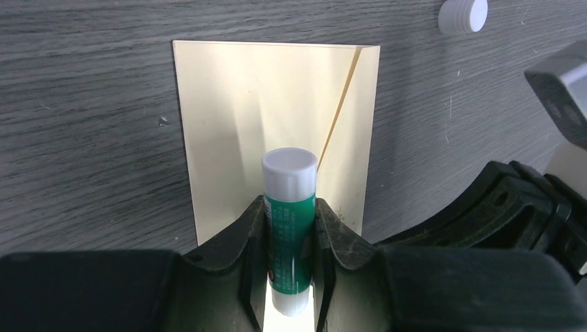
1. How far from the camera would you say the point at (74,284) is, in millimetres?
Approx. 32 millimetres
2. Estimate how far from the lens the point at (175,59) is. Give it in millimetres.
Approx. 110 millimetres
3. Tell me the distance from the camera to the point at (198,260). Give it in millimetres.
Approx. 73 millimetres
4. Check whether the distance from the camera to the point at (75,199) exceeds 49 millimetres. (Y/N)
Y
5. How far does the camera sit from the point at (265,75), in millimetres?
Approx. 132 millimetres
